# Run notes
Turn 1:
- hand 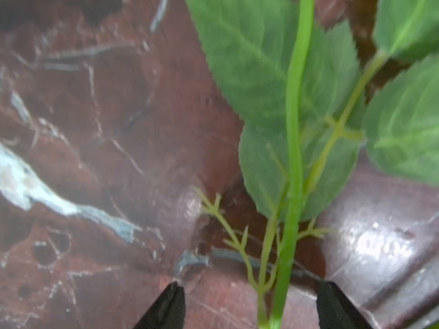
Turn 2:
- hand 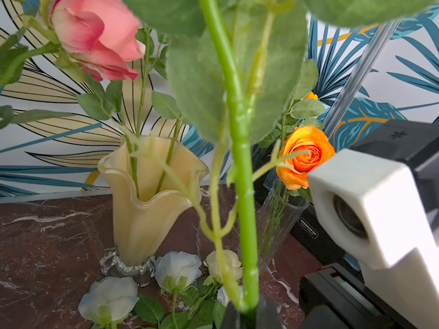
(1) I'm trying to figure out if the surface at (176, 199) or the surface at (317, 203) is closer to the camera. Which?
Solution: the surface at (317, 203)
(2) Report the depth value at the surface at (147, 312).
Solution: about 49.0 centimeters
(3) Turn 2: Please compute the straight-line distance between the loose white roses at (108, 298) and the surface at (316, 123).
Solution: about 38.5 centimeters
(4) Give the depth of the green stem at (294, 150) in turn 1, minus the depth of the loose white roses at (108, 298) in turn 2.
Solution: -36.0 centimeters
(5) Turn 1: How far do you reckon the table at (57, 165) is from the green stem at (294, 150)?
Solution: about 9.5 centimeters
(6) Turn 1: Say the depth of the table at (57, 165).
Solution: about 10.7 centimeters
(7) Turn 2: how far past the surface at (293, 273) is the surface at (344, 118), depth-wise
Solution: about 22.8 centimeters
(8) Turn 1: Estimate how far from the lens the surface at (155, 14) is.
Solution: about 8.1 centimeters
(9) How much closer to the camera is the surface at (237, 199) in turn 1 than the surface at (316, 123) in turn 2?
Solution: 30.4 centimeters
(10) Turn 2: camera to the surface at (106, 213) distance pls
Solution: about 61.0 centimeters
